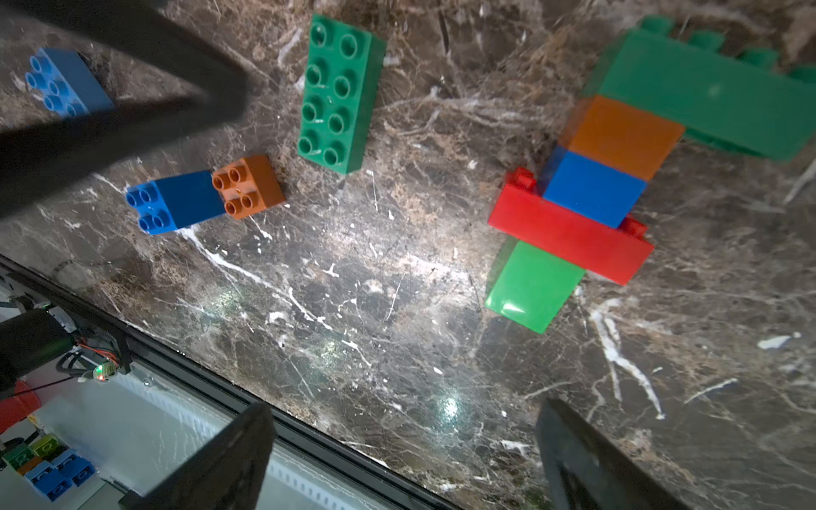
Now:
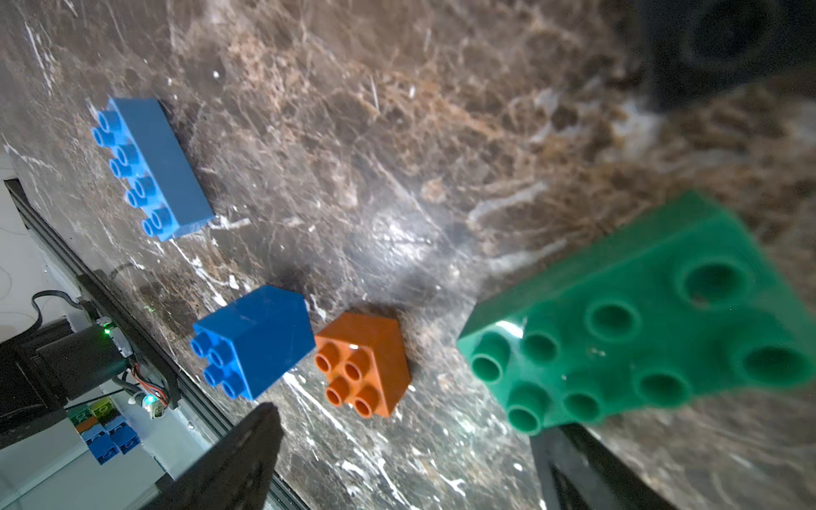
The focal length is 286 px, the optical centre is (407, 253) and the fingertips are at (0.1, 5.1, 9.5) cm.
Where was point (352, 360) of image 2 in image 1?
[234, 169]
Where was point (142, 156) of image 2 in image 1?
[71, 88]
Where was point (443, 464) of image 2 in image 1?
[321, 258]
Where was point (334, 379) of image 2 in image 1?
[231, 199]
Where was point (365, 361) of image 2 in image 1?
[242, 170]
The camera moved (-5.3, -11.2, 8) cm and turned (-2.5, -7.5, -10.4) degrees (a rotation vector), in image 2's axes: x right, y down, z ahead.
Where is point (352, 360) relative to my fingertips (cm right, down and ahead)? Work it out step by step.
In image 1: (234, 169)
Lens distortion: small
With the camera's turn undone = (234, 169) rotated by (2.5, 7.5, 10.4) degrees = (297, 136)
Parallax in y = 136 - 360 = -224 px
Pixels from centre = 136 - 253 = -117 px
Depth = (focal length * move down - pixels from centre * move ahead) / parallax = (286 * (-11.2) - (-117) * 8) / (-224) = (-3203.2 - (-936)) / (-224) = -2267.2 / (-224) = 10.1 cm
Right of the camera: about -2.0 cm
Down from the camera: about 3.5 cm
From the fingertips = (right, down, depth) - fingertips = (-2.0, 3.5, 10.1) - (0.1, 5.1, 9.5) = (-2.1, -1.6, 0.6) cm
Between the fingers? maybe
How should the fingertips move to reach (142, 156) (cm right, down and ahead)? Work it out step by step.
In image 1: (71, 88)
Lens distortion: small
With the camera's turn undone = (71, 88) rotated by (2.5, 7.5, 10.4) degrees = (172, 43)
Parallax in y = 43 - 156 = -113 px
Pixels from centre = 43 - 253 = -210 px
Depth = (focal length * move down - pixels from centre * move ahead) / parallax = (286 * (-11.2) - (-210) * 8) / (-113) = (-3203.2 - (-1680)) / (-113) = -1523.2 / (-113) = 13.5 cm
Right of the camera: about -12.6 cm
Down from the camera: about -4.3 cm
From the fingertips = (right, down, depth) - fingertips = (-12.6, -4.3, 13.5) - (0.1, 5.1, 9.5) = (-12.7, -9.4, 4.0) cm
Between the fingers? no
